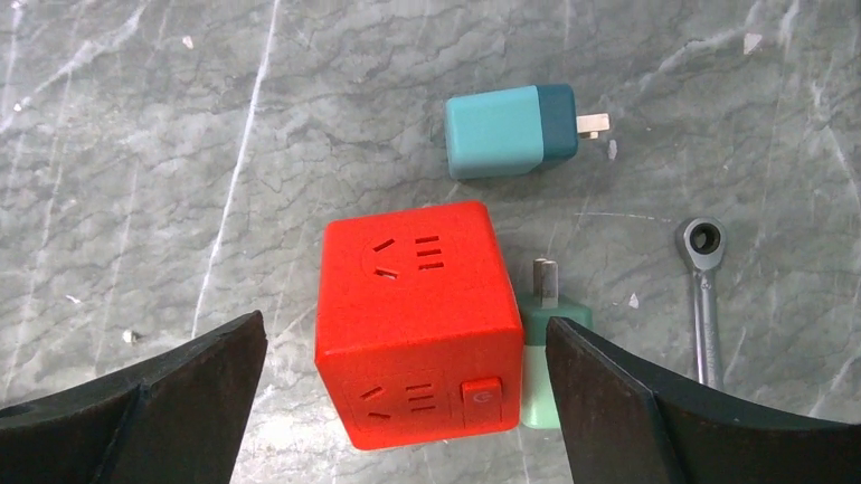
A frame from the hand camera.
Prompt: Give an estimate of the overall length of the teal plug at (516, 127).
Response: Approx. 6.2 cm

Prompt: Tell me the distance from the viewpoint to the teal plug at (516, 127).
Response: Approx. 16.8 cm

Prompt: What does the teal plug at (516, 127) measure across?
Response: Approx. 2.9 cm

Prompt: Estimate the red cube socket at (420, 340)'s real width, not how big it looks in the image.
Response: Approx. 5.7 cm

Prompt: In three-dimensional space, how far apart are the red cube socket at (420, 340) and the teal plug at (516, 127)?
Response: Approx. 8.3 cm

